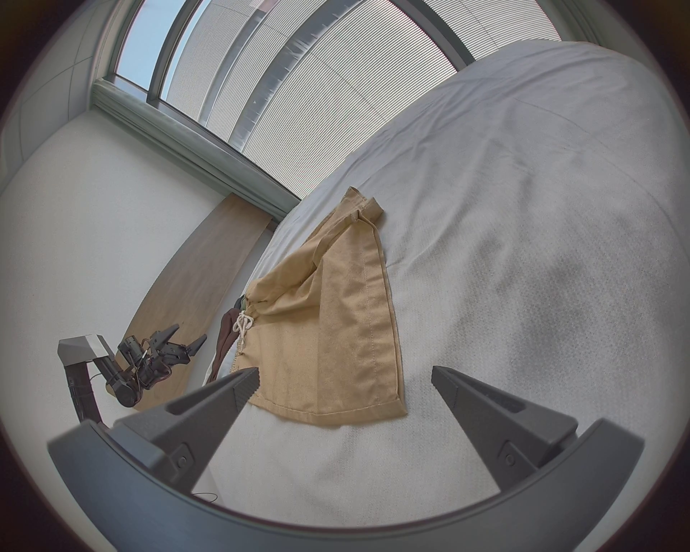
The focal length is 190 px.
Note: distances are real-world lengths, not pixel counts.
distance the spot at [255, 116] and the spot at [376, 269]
136.8 cm

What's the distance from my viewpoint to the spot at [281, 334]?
32.6 cm

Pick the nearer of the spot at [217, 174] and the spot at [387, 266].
The spot at [387, 266]

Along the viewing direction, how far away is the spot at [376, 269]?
20.8 cm

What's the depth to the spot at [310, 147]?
104.0 cm

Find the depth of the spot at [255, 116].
89.7 cm

